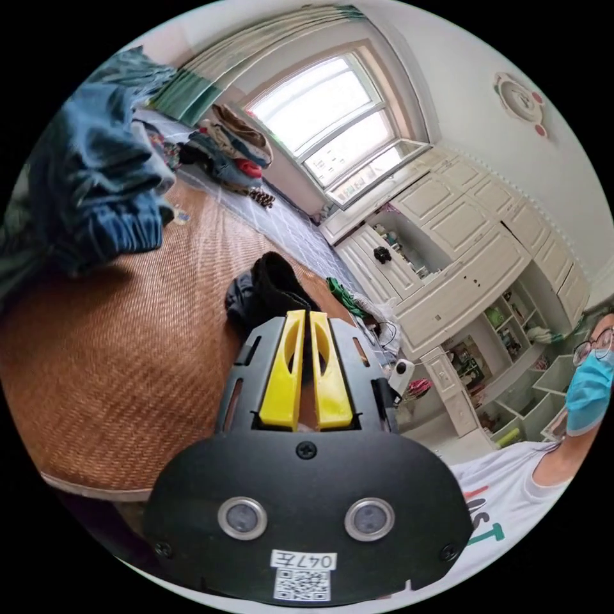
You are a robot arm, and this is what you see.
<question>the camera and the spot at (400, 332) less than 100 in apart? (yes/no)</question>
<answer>yes</answer>
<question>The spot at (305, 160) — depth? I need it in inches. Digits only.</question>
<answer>85.5</answer>
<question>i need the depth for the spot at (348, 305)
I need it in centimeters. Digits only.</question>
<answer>126.6</answer>
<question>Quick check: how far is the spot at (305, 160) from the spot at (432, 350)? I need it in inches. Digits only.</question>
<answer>120.1</answer>
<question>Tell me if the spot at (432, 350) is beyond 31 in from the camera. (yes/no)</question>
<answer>yes</answer>
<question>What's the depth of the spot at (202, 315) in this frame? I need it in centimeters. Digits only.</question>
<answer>25.8</answer>
